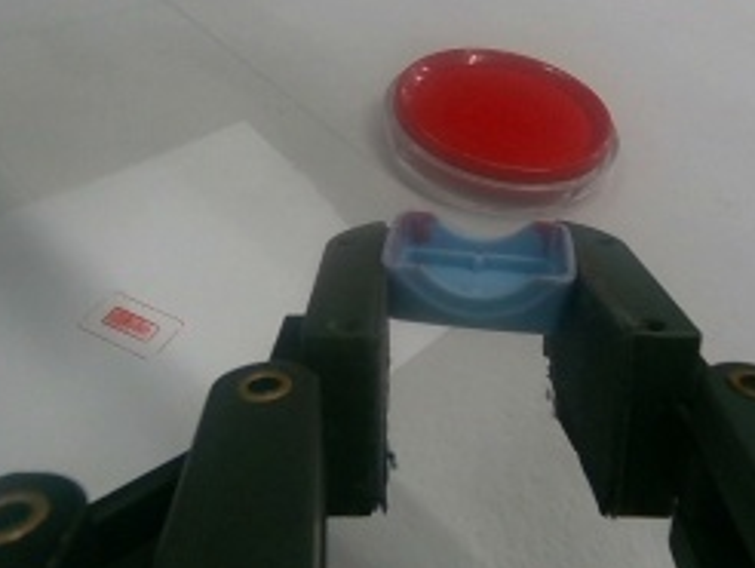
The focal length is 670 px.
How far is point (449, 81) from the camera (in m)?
0.236
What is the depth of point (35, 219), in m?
0.182
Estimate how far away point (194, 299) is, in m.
0.170
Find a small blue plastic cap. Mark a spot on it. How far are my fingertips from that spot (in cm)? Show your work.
Where the fingertips would meet: pixel (462, 280), depth: about 11.2 cm
Small blue plastic cap: pixel (486, 284), depth: about 8.1 cm
Forward = object depth - fingertip depth = 8.1 - 11.2 = -3.1 cm
Right of the fingertips: about 0.0 cm
Down from the fingertips: about -0.1 cm
Distance = sqrt(forward^2 + right^2 + down^2) = sqrt((-3.1)^2 + 0.0^2 + (-0.1)^2) = 3.1 cm
